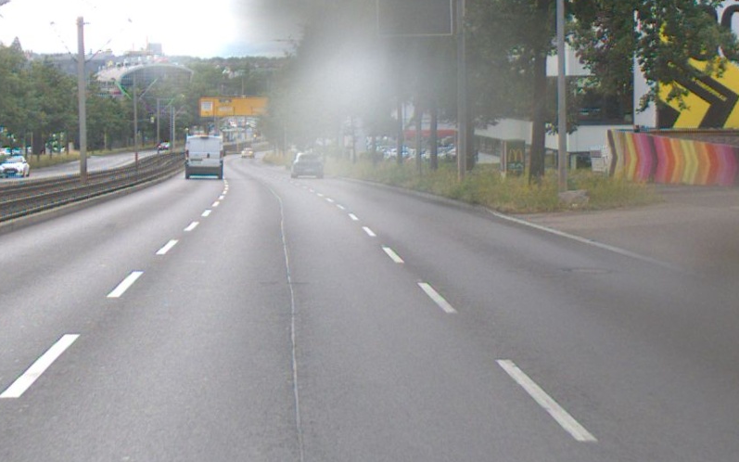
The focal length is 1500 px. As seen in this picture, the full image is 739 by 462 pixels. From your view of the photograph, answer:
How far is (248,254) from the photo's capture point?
20.8 meters

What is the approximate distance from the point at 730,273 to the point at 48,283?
7.81 metres

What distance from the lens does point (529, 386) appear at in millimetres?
9722

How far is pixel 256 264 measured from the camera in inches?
754

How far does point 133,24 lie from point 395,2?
24490mm

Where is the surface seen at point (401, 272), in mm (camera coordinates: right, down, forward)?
(389, 471, 18090)

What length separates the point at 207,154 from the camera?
7926 cm

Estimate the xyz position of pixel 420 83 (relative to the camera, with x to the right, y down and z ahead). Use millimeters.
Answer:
(2078, -5794, 61665)

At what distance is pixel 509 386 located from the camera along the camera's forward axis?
959cm

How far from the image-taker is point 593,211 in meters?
31.8

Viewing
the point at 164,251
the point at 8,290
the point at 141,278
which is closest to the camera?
the point at 8,290

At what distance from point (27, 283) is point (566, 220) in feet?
51.0

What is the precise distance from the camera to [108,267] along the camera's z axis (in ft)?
59.8

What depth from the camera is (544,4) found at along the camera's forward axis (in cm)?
3895

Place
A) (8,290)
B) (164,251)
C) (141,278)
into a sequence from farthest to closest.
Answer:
(164,251) > (141,278) > (8,290)

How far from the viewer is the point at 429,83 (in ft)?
190

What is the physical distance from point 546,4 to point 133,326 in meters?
27.9

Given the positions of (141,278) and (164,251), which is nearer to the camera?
(141,278)

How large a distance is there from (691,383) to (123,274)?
29.5 feet

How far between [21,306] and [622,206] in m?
20.3

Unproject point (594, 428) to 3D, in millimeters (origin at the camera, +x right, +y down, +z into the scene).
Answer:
(1226, 1023, 8335)

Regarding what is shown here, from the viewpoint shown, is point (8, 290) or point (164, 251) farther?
point (164, 251)
